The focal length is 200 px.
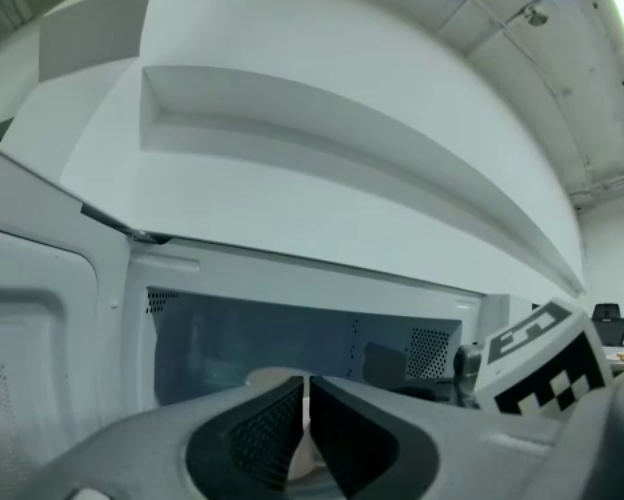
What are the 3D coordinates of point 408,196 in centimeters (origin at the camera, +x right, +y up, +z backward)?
(32.9, 19.0, -65.2)

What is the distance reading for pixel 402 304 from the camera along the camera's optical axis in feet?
0.51

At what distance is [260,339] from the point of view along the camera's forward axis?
35.9cm

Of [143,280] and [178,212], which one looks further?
[178,212]

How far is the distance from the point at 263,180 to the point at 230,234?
0.17 m

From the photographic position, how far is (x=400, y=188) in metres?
0.65

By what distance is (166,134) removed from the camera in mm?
466

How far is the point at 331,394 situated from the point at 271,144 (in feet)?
1.99

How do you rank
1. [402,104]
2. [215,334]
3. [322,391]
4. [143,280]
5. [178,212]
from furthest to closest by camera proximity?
[402,104] > [178,212] > [215,334] > [143,280] > [322,391]

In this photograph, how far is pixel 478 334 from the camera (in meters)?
0.18

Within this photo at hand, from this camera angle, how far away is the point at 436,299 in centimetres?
16.9

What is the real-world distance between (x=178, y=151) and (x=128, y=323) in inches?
21.56

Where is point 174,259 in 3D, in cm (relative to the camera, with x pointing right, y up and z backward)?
(-8.6, -0.4, -11.2)

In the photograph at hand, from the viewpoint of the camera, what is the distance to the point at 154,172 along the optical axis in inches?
17.19

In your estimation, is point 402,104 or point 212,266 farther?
point 402,104

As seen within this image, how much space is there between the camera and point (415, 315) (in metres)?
0.16

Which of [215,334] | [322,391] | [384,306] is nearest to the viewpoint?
[322,391]

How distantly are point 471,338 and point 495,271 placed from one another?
2.966 feet

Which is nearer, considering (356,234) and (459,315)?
(459,315)

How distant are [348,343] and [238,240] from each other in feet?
1.12

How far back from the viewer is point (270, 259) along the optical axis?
130mm

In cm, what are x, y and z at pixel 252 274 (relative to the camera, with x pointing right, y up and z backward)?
(-3.8, -1.5, -12.5)

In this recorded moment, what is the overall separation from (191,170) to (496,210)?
47.29 inches
